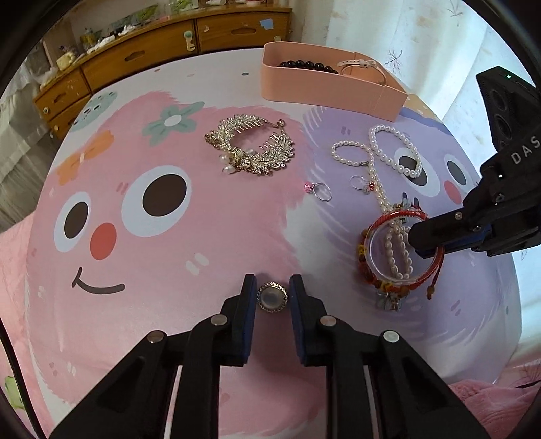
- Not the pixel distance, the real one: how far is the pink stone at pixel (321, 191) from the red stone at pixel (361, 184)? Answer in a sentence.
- The pink stone at pixel (321, 191) and the red stone at pixel (361, 184) sit about 4.1 cm from each other.
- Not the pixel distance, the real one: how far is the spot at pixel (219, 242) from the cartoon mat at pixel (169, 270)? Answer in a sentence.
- The spot at pixel (219, 242) and the cartoon mat at pixel (169, 270) sit about 4.1 cm from each other.
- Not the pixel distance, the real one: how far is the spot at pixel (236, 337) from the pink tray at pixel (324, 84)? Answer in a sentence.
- The spot at pixel (236, 337) and the pink tray at pixel (324, 84) sit about 24.1 cm from each other.
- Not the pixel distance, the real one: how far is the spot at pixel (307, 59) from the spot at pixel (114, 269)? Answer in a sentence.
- The spot at pixel (307, 59) and the spot at pixel (114, 269) sit about 37.0 cm from each other.
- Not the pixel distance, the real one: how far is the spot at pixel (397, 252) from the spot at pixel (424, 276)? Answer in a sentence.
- The spot at pixel (397, 252) and the spot at pixel (424, 276) sit about 3.9 cm from each other.
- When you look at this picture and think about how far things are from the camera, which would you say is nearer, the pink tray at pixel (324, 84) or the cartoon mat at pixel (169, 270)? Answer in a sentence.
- Out of the pink tray at pixel (324, 84) and the cartoon mat at pixel (169, 270), closest to the camera is the cartoon mat.
